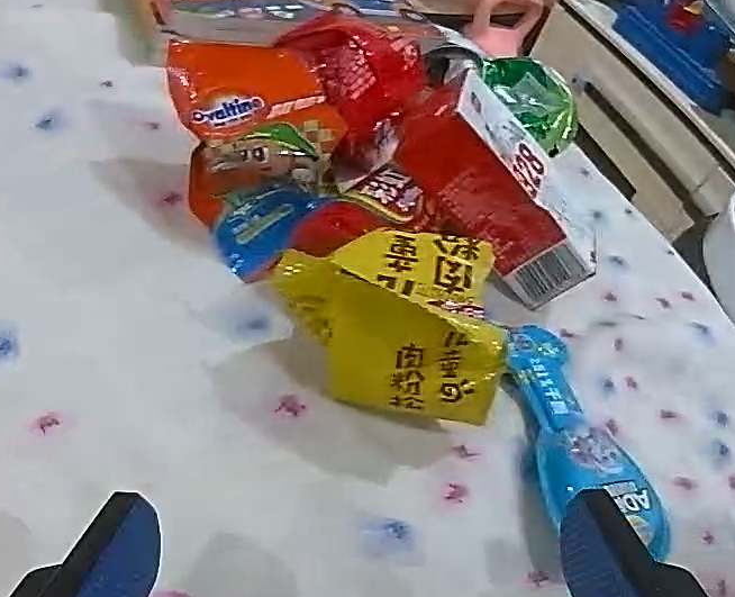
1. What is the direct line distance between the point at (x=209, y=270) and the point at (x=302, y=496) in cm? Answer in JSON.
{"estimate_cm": 8.4}
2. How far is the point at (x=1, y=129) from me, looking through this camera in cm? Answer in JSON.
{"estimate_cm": 23.7}
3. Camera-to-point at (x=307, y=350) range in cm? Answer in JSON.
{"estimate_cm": 21.4}
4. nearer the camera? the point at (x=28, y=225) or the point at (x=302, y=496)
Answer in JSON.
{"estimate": "point at (x=302, y=496)"}
